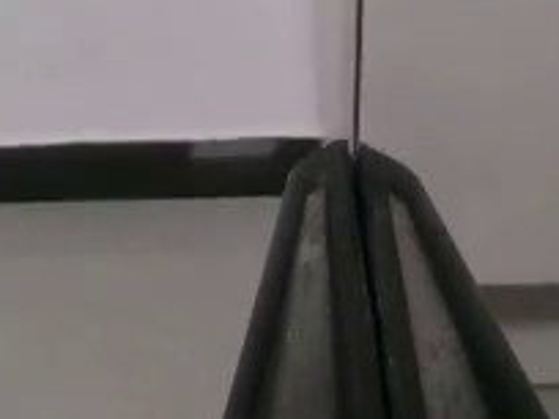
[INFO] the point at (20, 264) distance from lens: 69.8 centimeters
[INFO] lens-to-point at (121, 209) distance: 73.2 centimeters
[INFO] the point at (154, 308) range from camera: 66.9 centimeters
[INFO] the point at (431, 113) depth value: 45.4 centimeters
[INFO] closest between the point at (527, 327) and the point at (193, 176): the point at (527, 327)
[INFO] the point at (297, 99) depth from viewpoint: 70.0 centimeters
